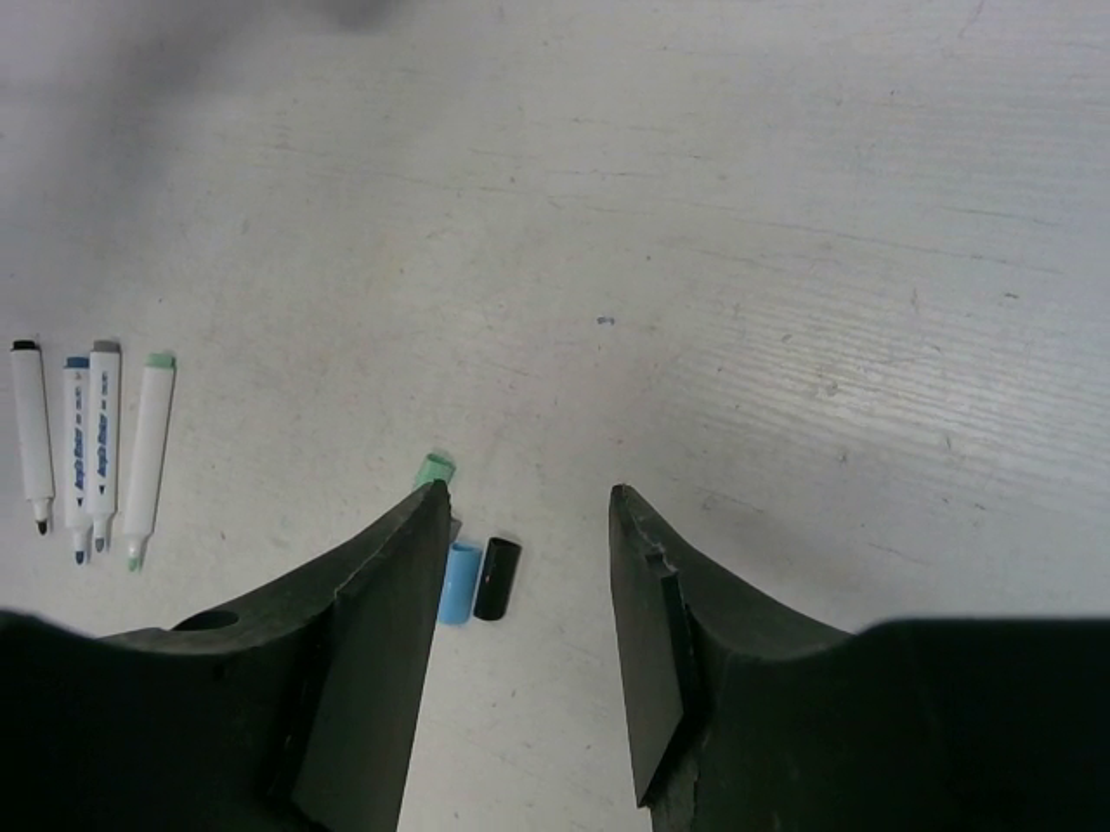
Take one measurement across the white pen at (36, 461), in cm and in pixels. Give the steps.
Real size: about 11.3 cm
Endpoints: (24, 339), (44, 534)
Size in the image = sqrt((44 - 24)^2 + (534 - 339)^2) = 196 px
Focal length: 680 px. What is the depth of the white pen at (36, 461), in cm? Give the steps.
Depth = focal length * real size / size in the image = 680 * 11.3 / 196 = 39.2 cm
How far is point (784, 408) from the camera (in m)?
0.229
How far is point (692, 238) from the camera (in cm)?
24.3
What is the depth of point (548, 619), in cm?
26.0
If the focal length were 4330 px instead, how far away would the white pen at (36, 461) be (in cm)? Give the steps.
Depth = focal length * real size / size in the image = 4330 * 11.3 / 196 = 249.6 cm
